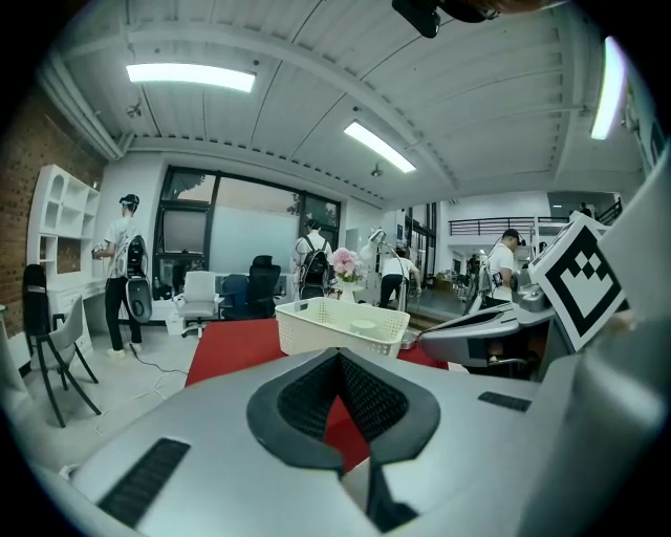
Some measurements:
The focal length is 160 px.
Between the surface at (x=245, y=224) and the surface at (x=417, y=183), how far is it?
approx. 3.48 m
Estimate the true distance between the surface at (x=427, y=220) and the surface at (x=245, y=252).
approx. 5.78 m
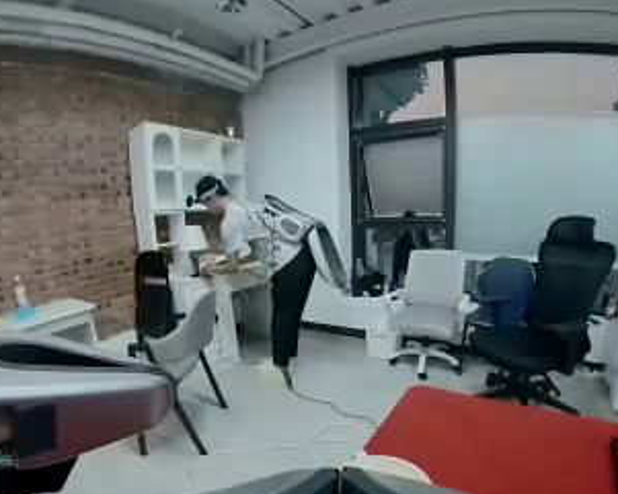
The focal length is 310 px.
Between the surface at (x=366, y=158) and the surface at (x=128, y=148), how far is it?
approx. 2.07 m
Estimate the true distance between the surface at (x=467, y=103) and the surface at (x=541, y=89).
approx. 0.62 m
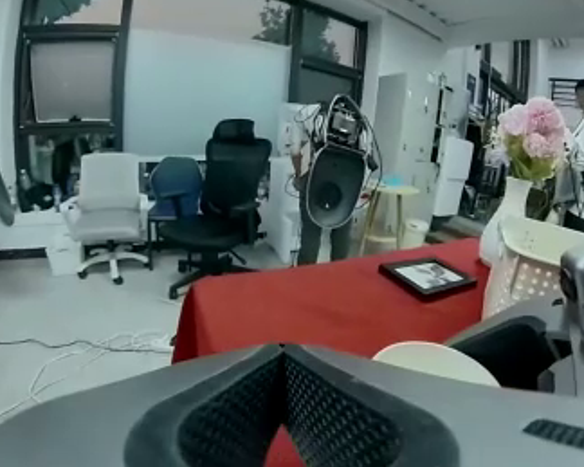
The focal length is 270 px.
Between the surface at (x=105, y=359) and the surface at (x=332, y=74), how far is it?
approx. 3.27 m
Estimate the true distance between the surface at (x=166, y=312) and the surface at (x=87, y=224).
approx. 0.88 m
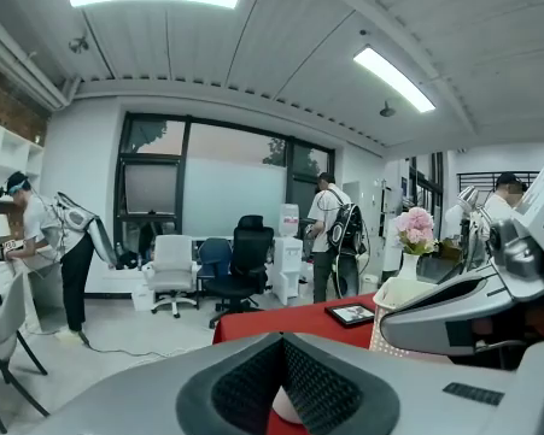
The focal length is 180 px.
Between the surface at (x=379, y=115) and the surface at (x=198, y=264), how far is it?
approx. 3.54 m
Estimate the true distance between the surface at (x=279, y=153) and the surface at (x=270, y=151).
approx. 0.15 m
